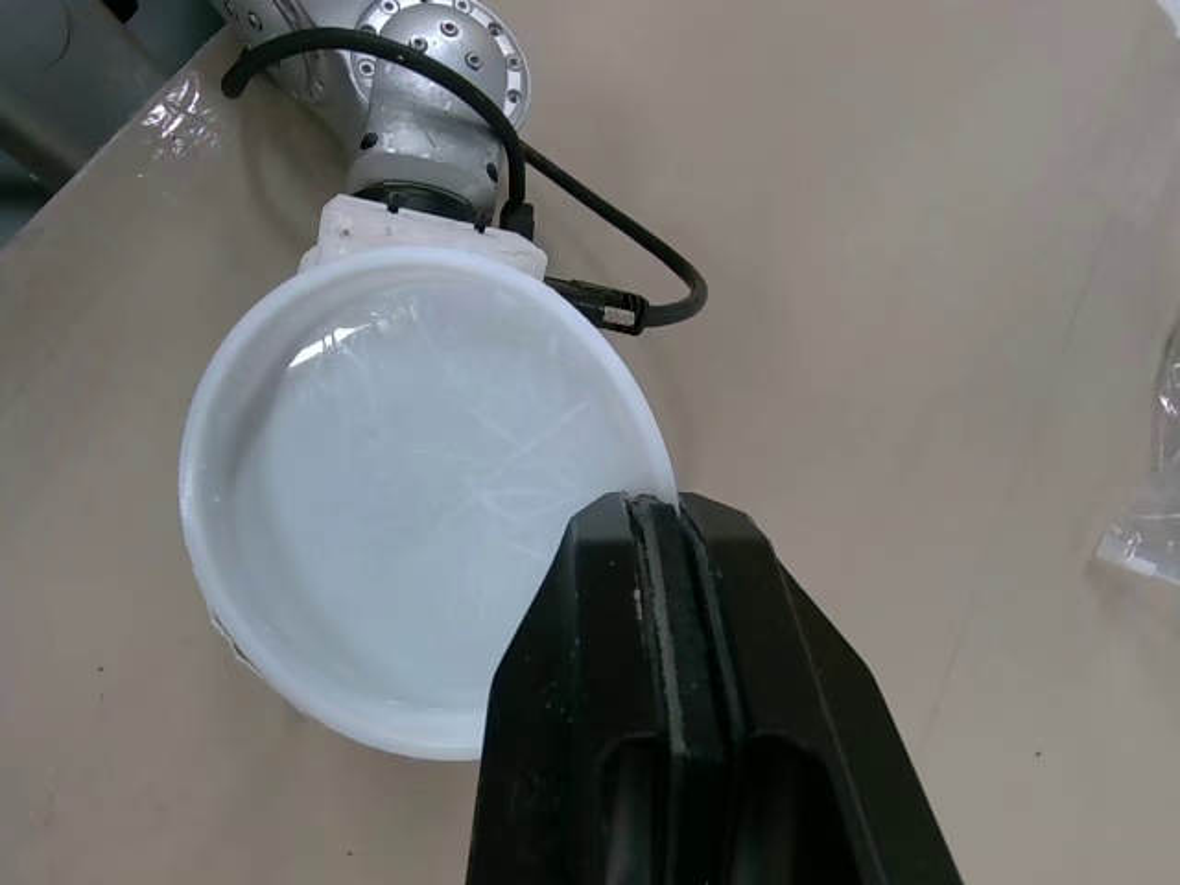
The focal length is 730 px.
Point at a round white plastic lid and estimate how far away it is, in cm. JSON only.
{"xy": [402, 428], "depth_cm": 11.0}
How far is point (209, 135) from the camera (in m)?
0.235
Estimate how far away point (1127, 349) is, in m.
0.420
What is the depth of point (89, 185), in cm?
21.9
